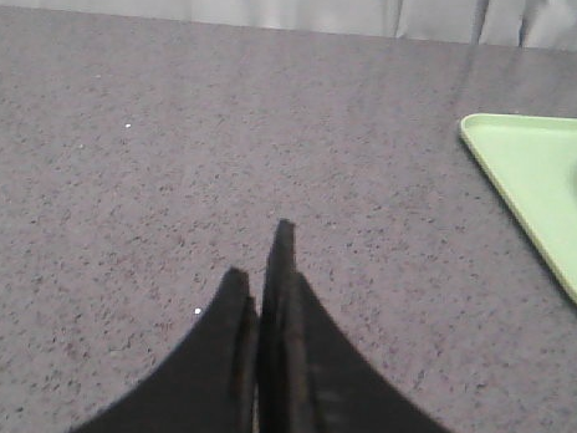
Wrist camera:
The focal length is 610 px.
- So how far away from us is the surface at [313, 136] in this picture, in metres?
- 0.528m
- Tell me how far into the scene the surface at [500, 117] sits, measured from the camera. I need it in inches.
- 22.6in
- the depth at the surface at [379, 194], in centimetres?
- 46.4cm
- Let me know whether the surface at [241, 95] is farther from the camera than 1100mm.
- No
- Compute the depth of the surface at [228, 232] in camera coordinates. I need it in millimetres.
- 405mm
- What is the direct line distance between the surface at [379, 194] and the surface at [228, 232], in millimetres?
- 127mm
